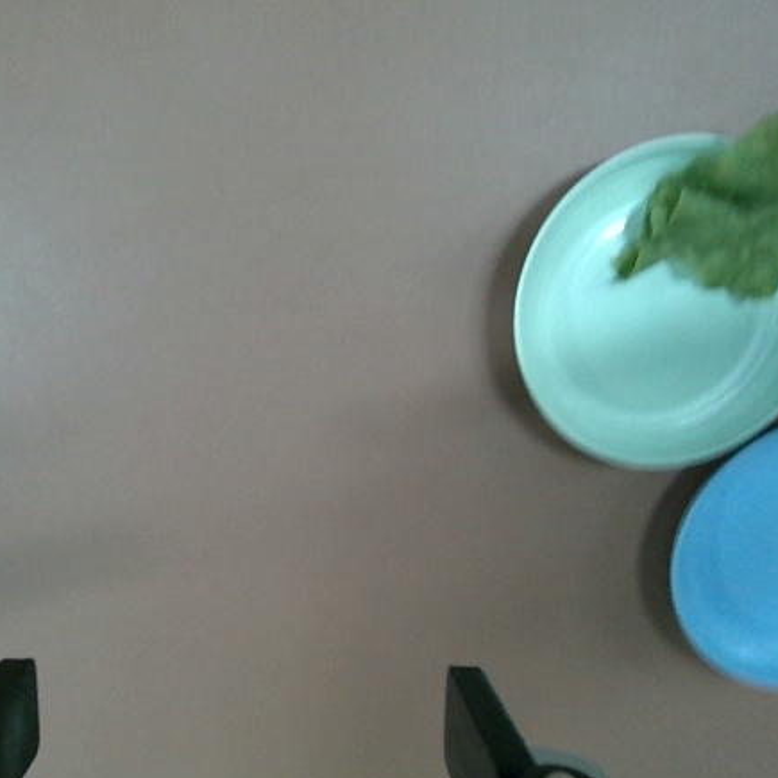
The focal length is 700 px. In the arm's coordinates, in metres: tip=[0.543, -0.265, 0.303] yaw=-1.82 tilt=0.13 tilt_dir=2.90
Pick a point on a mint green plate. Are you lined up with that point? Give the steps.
Mint green plate: pixel (657, 371)
Where the gripper would land: (269, 430)
Offset right in the picture ≈ 0.254 m
Offset up in the picture ≈ 0.036 m
Picture right, in the arm's axes = (cos(yaw), sin(yaw)) = (cos(-1.82), sin(-1.82)) = (-0.247, -0.969)
Picture up, in the arm's axes = (-sin(yaw), cos(yaw)) = (0.969, -0.247)
Move = offset right × picture right + offset up × picture up = 0.254 × (-0.247, -0.969) + 0.036 × (0.969, -0.247) = (-0.028, -0.255) m
Goal = tip + move = (0.543, -0.265) + (-0.028, -0.255) = (0.515, -0.520) m
Length of the move = √((-0.028)² + (-0.255)²) = 0.257 m
Lined up (within 0.02 m)? 0.257 ≥ 0.02, so no
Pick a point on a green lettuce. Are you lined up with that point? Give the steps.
Green lettuce: pixel (723, 215)
Where the gripper would land: (269, 430)
Offset right in the picture ≈ 0.272 m
Offset up in the picture ≈ 0.130 m
Picture right, in the arm's axes = (cos(yaw), sin(yaw)) = (cos(-1.82), sin(-1.82)) = (-0.247, -0.969)
Picture up, in the arm's axes = (-sin(yaw), cos(yaw)) = (0.969, -0.247)
Move = offset right × picture right + offset up × picture up = 0.272 × (-0.247, -0.969) + 0.130 × (0.969, -0.247) = (0.059, -0.296) m
Goal = tip + move = (0.543, -0.265) + (0.059, -0.296) = (0.602, -0.561) m
Length of the move = √(0.059² + (-0.296)²) = 0.302 m
Lined up (within 0.02 m)? 0.302 ≥ 0.02, so no
